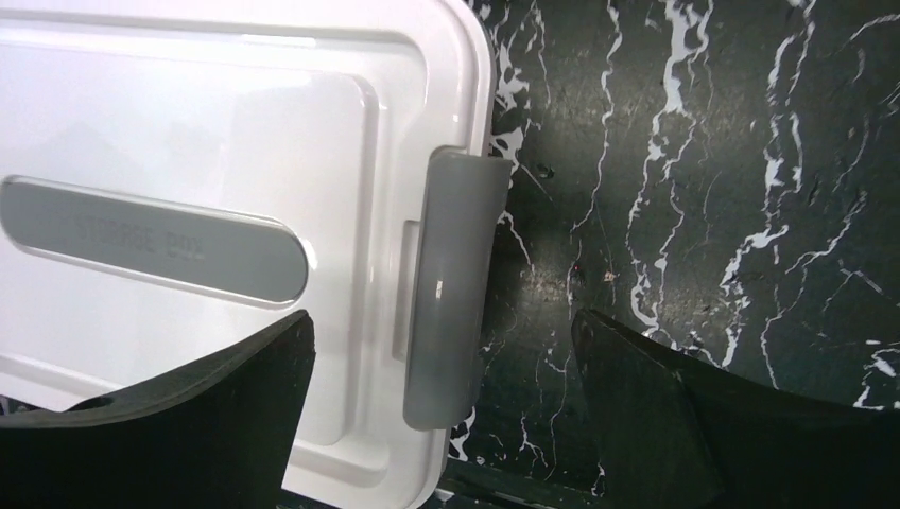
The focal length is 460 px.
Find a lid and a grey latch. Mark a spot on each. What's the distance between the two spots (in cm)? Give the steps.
Lid: at (232, 132), depth ≈ 17.3 cm
Grey latch: at (467, 190), depth ≈ 15.4 cm
Gap across the image ≈ 9.2 cm
Depth gap = 17.3 − 15.4 = 1.9 cm
Straight-line distance = √(gap across the image² + depth gap²) = √(9.2² + 1.9²) = 9.4 cm
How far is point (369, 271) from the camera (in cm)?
16.9
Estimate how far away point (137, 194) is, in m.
0.19
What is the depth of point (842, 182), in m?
0.26
